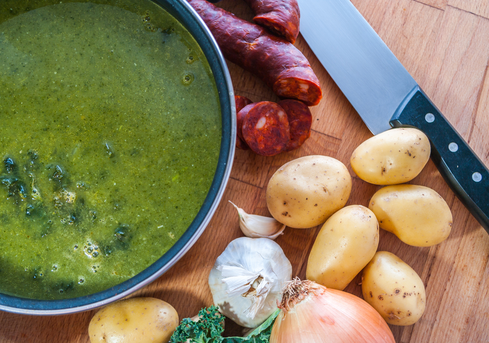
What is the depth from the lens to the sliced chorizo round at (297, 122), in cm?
53.1
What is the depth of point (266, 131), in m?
0.523
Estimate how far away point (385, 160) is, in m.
0.521
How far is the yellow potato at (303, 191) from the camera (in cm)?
52.0
